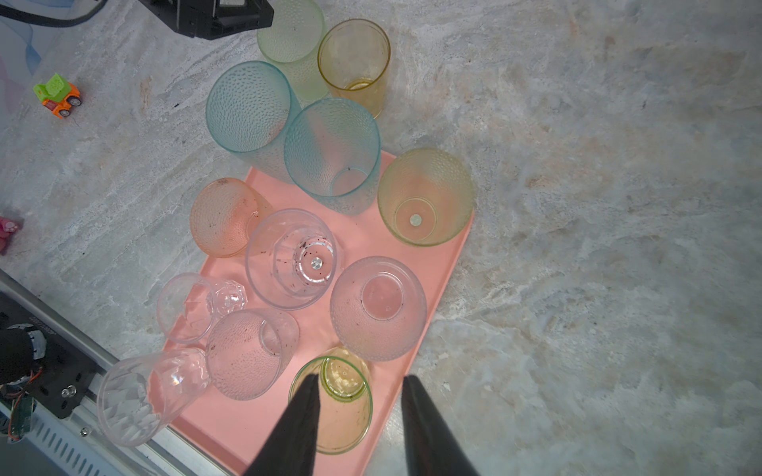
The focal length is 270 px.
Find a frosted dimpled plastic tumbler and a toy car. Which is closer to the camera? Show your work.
Frosted dimpled plastic tumbler: pixel (252, 103), depth ~ 23.1 cm
Toy car: pixel (56, 93), depth ~ 37.6 cm
Compare the depths: 23.1 < 37.6
Closer to the camera: frosted dimpled plastic tumbler
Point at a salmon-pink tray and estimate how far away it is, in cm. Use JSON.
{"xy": [228, 427], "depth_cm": 31.3}
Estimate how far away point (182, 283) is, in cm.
34.5
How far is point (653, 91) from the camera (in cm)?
30.0
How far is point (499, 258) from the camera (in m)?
0.301
